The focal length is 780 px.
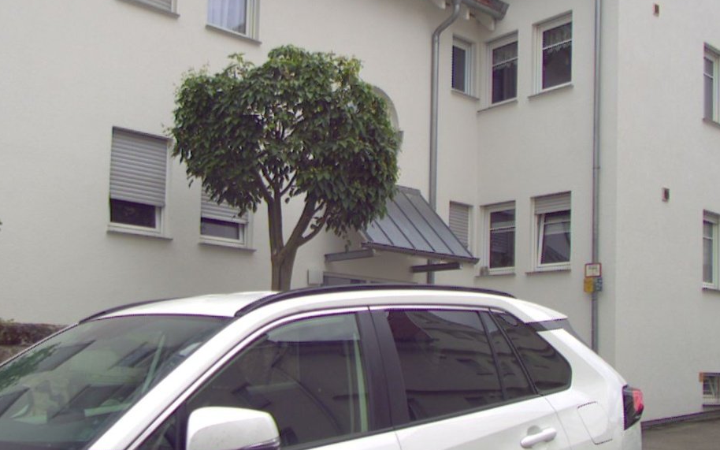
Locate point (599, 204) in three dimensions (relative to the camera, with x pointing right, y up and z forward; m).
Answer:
(3.47, 0.26, 12.24)

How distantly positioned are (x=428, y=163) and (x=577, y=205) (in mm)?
2347

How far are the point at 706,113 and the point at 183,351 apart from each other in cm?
1354

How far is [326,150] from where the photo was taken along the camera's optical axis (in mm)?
8050

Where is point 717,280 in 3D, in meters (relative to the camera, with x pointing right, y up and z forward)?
(6.03, -0.98, 14.36)

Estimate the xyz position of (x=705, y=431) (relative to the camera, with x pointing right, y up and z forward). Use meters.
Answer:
(4.82, -2.83, 11.58)

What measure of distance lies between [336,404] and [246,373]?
2.62ft

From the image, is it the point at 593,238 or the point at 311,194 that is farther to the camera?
the point at 593,238

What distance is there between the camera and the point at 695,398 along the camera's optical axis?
1316cm

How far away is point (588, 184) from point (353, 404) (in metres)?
9.17

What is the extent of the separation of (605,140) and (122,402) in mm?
10201

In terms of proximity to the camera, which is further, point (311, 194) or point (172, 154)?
point (172, 154)

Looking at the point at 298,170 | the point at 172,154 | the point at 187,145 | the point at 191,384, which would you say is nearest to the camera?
the point at 191,384

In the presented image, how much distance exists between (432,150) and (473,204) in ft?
4.43

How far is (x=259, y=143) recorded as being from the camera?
797 cm

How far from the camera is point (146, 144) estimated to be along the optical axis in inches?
377

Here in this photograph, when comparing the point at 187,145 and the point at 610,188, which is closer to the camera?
the point at 187,145

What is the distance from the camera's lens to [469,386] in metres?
3.73

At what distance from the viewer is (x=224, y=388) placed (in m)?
3.60

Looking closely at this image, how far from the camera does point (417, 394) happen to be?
3838mm

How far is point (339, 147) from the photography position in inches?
318

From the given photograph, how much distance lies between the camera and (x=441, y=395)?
379 centimetres

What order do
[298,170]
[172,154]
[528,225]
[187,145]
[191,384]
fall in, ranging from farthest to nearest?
1. [528,225]
2. [172,154]
3. [187,145]
4. [298,170]
5. [191,384]
